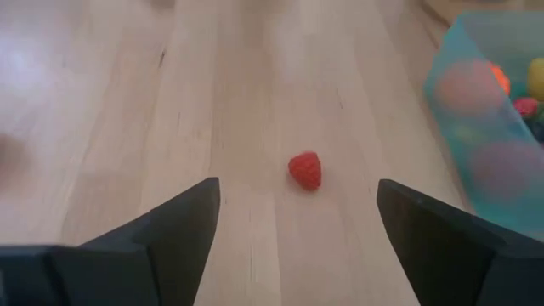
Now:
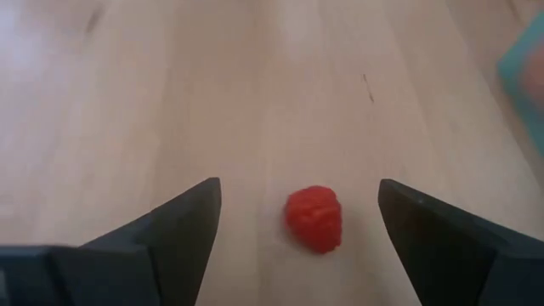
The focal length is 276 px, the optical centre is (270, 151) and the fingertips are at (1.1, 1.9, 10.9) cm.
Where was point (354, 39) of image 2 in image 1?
[330, 66]
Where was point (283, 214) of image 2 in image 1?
[288, 169]
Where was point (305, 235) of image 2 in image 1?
[301, 177]
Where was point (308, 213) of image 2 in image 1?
[302, 164]
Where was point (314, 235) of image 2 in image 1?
[305, 177]
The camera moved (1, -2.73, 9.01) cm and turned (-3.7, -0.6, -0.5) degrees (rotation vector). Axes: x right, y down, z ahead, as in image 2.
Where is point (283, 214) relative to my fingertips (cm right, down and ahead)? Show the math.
Same point in image 1: (288, 169)
Lens distortion: small
Without the rotation = (288, 169) rotated by (3.7, 0.6, 0.5) degrees = (291, 151)
Disparity in y = 151 - 214 = -63 px
Pixels from centre = 151 - 151 = 0 px
Depth = (focal length × move down - pixels from centre × move ahead) / disparity = (276 × (-2.73) - 0 × 9.01) / (-63) = (-753.48 - 0) / (-63) = -753.48 / (-63) = 12.0 cm
Right of the camera = (x - centre x) × depth / focal length = (283 - 270) × 12.0 / 276 = 0.6 cm
Down from the camera = (y - centre y) × depth / focal length = (214 - 151) × 12.0 / 276 = 2.7 cm
Offset = (right, down, depth) - fingertips = (0.6, 2.7, 12.0) - (1.1, 1.9, 10.9) = (-0.5, 0.8, 1.1) cm
Between the fingers? maybe
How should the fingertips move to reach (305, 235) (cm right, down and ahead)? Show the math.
Same point in image 1: (301, 177)
Lens distortion: small
Without the rotation = (301, 177) rotated by (3.7, 0.6, 0.5) degrees = (304, 159)
Disparity in y = 159 - 235 = -76 px
Pixels from centre = 159 - 151 = 8 px
Depth = (focal length × move down - pixels from centre × move ahead) / disparity = (276 × (-2.73) - 8 × 9.01) / (-76) = (-753.48 - 72.08) / (-76) = -825.56 / (-76) = 10.9 cm
Right of the camera = (x - centre x) × depth / focal length = (305 - 270) × 10.9 / 276 = 1.4 cm
Down from the camera = (y - centre y) × depth / focal length = (235 - 151) × 10.9 / 276 = 3.3 cm
Offset = (right, down, depth) - fingertips = (1.4, 3.3, 10.9) - (1.1, 1.9, 10.9) = (0.3, 1.4, 0.0) cm
Between the fingers? maybe
